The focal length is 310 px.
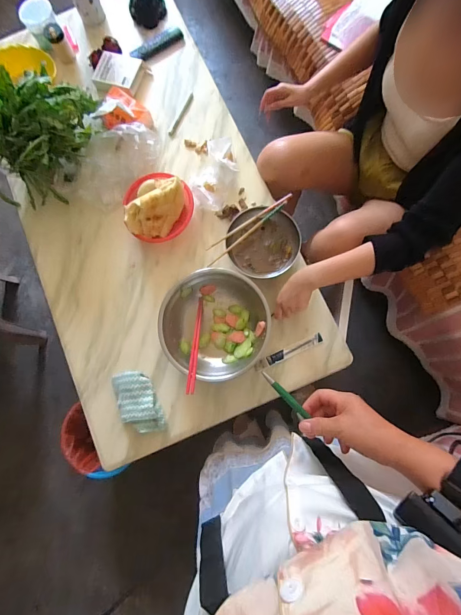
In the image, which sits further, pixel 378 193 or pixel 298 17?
pixel 298 17

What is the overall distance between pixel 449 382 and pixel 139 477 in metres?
1.159

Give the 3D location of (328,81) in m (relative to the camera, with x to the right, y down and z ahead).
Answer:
(0.259, -0.600, 0.826)

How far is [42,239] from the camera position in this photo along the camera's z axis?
824 millimetres

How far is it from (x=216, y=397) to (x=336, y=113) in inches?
37.75

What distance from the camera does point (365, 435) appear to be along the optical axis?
38.4 centimetres

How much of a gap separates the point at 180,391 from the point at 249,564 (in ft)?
1.429

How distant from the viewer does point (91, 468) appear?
0.967 m

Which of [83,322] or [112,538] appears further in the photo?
[112,538]

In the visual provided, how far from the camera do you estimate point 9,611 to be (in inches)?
45.03

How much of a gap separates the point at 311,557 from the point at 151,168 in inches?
32.11

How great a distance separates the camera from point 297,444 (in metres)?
0.495

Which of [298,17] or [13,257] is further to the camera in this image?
[13,257]

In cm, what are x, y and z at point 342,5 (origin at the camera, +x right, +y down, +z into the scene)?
(35.9, -96.3, 99.3)

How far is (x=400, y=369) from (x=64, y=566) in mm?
1475

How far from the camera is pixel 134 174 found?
2.628ft

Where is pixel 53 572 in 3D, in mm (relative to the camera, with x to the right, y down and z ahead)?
(-671, 1000, 1177)

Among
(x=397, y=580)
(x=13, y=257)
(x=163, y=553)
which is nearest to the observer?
(x=397, y=580)

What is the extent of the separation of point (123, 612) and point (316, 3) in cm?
217.6

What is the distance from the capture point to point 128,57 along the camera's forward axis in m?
0.896

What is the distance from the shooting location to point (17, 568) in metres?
1.174

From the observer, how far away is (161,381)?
0.738 meters

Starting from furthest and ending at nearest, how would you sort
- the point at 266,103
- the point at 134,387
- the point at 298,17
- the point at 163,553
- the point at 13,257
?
the point at 13,257 > the point at 163,553 > the point at 298,17 > the point at 266,103 > the point at 134,387
